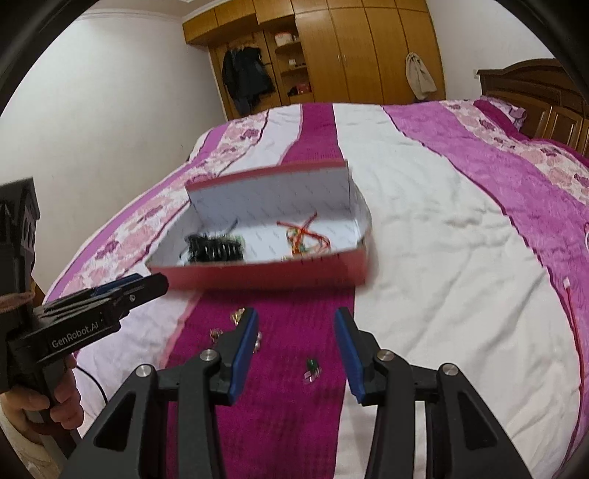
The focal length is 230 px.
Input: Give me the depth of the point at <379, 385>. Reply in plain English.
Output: About 64 millimeters from the camera.
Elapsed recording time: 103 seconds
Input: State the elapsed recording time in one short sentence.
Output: The elapsed recording time is 103 seconds.
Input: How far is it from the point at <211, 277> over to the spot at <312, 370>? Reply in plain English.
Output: 144 millimeters or so.
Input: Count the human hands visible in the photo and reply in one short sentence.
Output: There is one human hand visible.
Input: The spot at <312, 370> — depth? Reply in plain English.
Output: Its depth is about 161 millimeters.
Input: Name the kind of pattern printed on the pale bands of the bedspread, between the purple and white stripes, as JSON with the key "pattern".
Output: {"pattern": "floral"}
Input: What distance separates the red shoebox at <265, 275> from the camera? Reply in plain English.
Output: Maybe 222 millimeters.
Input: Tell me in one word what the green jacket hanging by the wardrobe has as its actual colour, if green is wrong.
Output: Black
